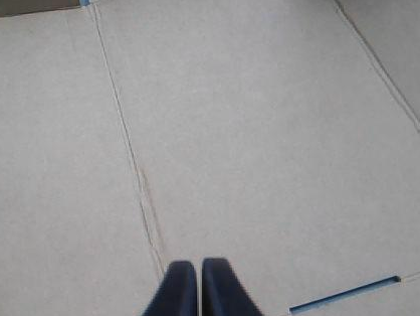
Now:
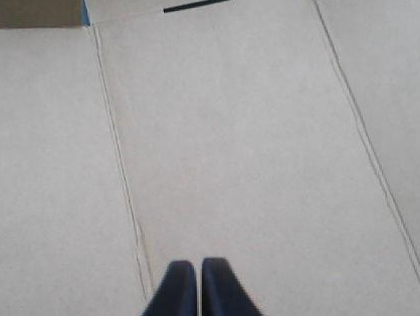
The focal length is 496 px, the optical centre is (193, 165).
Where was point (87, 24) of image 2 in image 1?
[87, 4]
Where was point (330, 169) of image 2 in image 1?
[348, 104]
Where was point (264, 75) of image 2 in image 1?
[268, 29]
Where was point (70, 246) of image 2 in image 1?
[67, 197]
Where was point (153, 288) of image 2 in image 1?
[159, 233]
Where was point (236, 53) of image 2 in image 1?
[237, 14]
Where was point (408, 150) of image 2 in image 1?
out of view
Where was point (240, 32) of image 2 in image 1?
out of view
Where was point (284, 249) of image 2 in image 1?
[307, 183]
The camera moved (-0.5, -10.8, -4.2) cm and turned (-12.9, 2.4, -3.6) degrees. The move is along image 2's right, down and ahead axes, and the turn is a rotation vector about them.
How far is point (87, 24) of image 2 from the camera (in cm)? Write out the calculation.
Match in image 1: (87, 4)
Lens distortion: small
Corrected for the turn = (87, 4) rotated by (12.9, -2.4, 3.6) degrees = (67, -142)
Disparity in y = -142 − 24 = -166 px
Pixels from centre = -142 − 165 = -307 px
Depth = (focal length × move down − pixels from centre × move ahead) ÷ disparity = (496 × (-10.8) − (-307) × (-4.2)) ÷ (-166) = (-5356.8 − 1289.4) ÷ (-166) = -6646.2 ÷ (-166) = 40.0 cm
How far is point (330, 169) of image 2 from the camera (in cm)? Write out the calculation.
Match in image 1: (348, 104)
Lens distortion: small
Corrected for the turn = (348, 104) rotated by (12.9, -2.4, 3.6) degrees = (340, -3)
Disparity in y = -3 − 169 = -172 px
Pixels from centre = -3 − 165 = -168 px
Depth = (focal length × move down − pixels from centre × move ahead) ÷ disparity = (496 × (-10.8) − (-168) × (-4.2)) ÷ (-172) = (-5356.8 − 705.6) ÷ (-172) = -6062.4 ÷ (-172) = 35.2 cm
